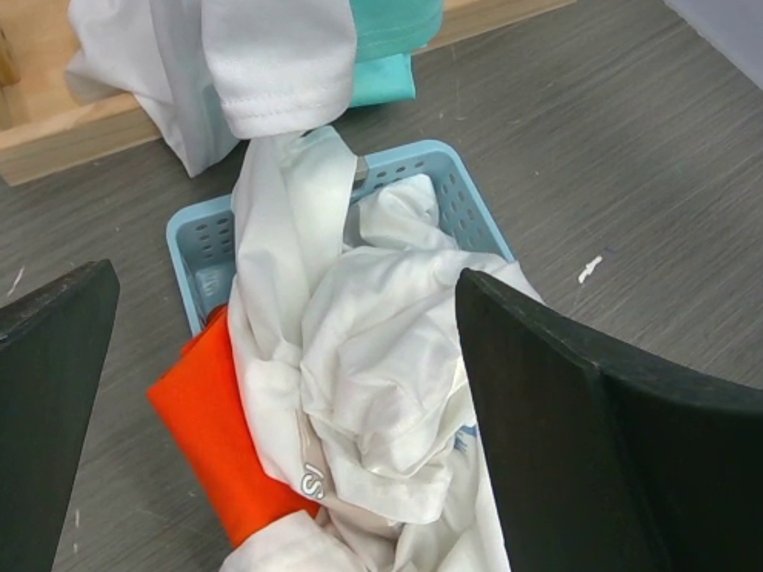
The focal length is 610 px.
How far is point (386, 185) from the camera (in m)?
0.438
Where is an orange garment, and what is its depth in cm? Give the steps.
Position in the image: (196, 400)
Edges: (184, 349), (267, 524)
Apparent size = sqrt((267 - 184)^2 + (524 - 349)^2) = 194 px
Physical size: about 9.9 cm
Distance from the camera = focal length * physical size / apparent size = 610 * 9.9 / 194 = 31.1 cm
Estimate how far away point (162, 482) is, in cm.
40.0
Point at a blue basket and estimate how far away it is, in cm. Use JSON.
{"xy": [199, 229], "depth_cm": 40.5}
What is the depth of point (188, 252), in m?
0.417
